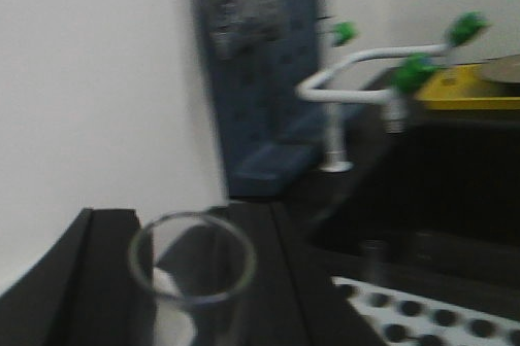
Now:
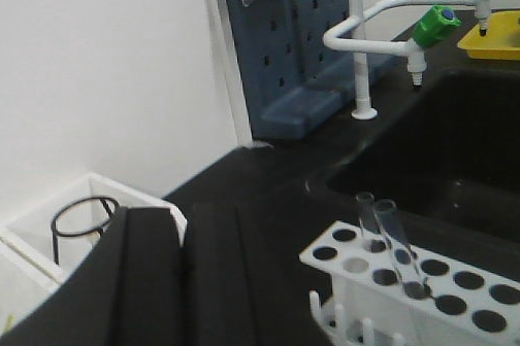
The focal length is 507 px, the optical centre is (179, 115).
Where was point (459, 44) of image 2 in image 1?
[417, 96]
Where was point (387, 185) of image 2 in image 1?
[364, 240]
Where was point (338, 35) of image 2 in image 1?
[314, 86]
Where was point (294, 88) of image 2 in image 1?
[265, 143]
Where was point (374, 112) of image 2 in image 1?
[346, 164]
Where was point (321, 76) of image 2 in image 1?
[289, 131]
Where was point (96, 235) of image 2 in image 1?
hidden
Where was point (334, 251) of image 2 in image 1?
hidden
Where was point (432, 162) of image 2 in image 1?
[402, 215]
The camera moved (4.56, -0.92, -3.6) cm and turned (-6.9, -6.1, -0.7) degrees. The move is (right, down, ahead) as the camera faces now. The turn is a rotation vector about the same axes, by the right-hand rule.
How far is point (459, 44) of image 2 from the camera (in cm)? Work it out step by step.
Match in image 1: (417, 96)
Lens distortion: small
With the camera's turn undone = (417, 96) rotated by (6.9, 6.1, 0.7) degrees = (491, 35)
Parallax in x = 491 - 459 = 32 px
Pixels from centre = 491 - 179 = 312 px
Depth = (focal length · move right - pixels from centre · move ahead) / parallax = (507 · 4.56 - 312 · (-3.6)) / 32 = (2311.92 - (-1123.2)) / 32 = 3435.12 / 32 = 107.3 cm
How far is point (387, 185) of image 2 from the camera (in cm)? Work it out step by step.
Match in image 1: (364, 240)
Lens distortion: small
With the camera's turn undone = (364, 240) rotated by (6.9, 6.1, 0.7) degrees = (422, 184)
Parallax in x = 422 - 387 = 35 px
Pixels from centre = 422 - 179 = 243 px
Depth = (focal length · move right - pixels from centre · move ahead) / parallax = (507 · 4.56 - 243 · (-3.6)) / 35 = (2311.92 - (-874.8)) / 35 = 3186.72 / 35 = 91.0 cm
